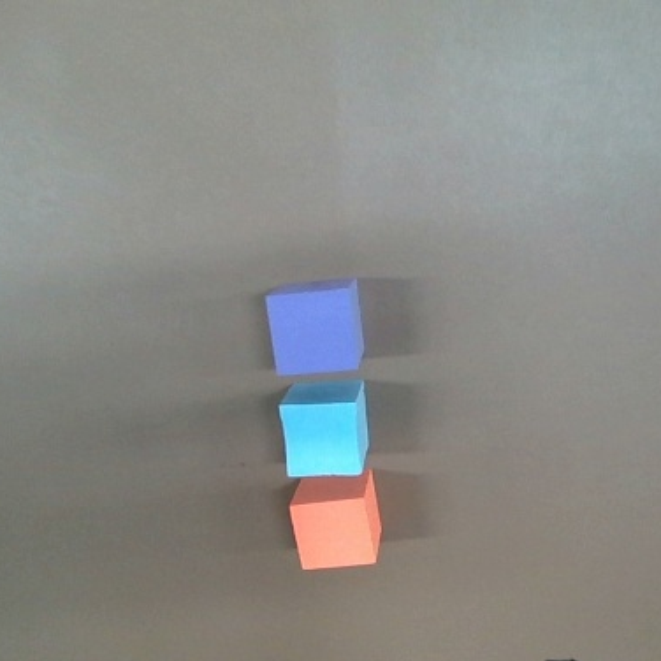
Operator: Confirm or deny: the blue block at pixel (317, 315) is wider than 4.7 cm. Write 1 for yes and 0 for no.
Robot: 1
